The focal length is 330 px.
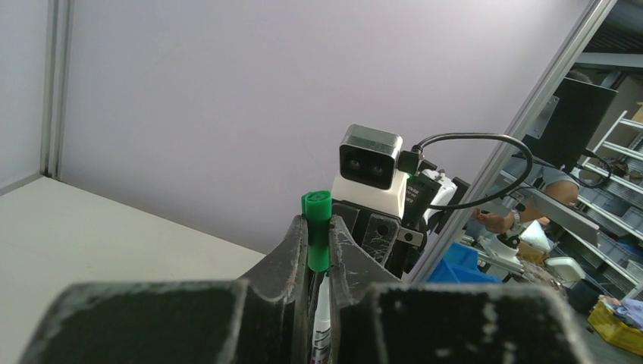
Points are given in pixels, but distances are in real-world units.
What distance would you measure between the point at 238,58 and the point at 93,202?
0.49m

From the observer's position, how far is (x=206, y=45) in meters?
0.72

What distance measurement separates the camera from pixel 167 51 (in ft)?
2.37

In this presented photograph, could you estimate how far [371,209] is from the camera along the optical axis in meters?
0.25

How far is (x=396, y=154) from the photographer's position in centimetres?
22.9

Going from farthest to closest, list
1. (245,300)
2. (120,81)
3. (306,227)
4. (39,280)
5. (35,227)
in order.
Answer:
(120,81), (35,227), (39,280), (306,227), (245,300)

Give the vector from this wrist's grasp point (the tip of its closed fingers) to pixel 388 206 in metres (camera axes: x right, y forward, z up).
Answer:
(0.052, 0.101, 0.000)

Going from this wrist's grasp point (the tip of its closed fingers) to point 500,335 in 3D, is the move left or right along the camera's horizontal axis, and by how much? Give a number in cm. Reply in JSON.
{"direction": "right", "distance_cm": 1.8}

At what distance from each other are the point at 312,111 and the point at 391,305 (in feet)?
2.47

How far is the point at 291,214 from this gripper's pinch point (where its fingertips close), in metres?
0.73

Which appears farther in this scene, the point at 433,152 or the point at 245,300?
the point at 433,152

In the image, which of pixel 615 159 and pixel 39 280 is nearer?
pixel 39 280

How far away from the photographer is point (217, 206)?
86.6 cm

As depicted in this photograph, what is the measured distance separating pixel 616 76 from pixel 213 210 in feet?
16.29

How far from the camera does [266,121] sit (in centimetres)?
77.7

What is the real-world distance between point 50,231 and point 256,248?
45.6 cm

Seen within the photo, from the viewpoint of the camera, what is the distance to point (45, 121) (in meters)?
0.76

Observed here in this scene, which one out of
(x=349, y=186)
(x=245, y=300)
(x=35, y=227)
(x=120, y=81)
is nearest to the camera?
(x=245, y=300)

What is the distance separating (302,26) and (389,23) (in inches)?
7.22

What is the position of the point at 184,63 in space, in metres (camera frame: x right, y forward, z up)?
(-0.313, 0.731, 0.271)

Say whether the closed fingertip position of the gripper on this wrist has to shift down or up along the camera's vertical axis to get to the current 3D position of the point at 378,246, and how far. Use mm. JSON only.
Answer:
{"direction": "down", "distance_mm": 26}

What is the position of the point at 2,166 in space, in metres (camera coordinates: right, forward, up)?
(-0.695, 0.701, 0.036)

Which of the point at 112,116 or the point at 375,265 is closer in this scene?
the point at 375,265

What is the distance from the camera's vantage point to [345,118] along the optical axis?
2.517 ft

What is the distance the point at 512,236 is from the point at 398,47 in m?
1.03

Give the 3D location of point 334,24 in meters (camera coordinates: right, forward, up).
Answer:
(0.025, 0.690, 0.337)

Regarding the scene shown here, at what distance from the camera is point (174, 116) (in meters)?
0.78
